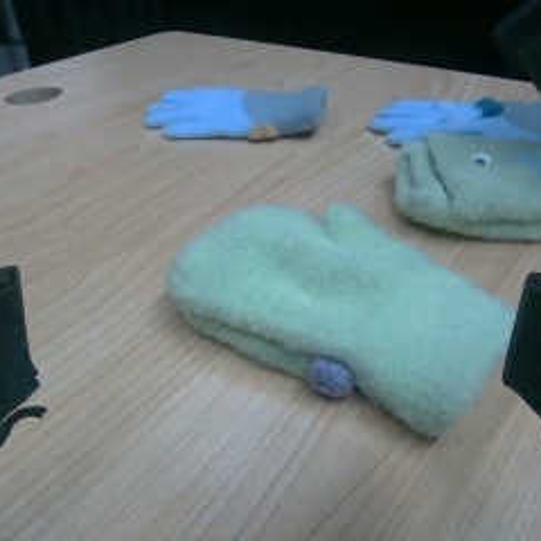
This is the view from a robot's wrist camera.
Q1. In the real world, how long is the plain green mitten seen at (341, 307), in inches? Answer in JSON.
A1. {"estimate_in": 4.2}

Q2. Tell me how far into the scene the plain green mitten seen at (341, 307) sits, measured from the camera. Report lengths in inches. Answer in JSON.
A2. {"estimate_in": 6.5}

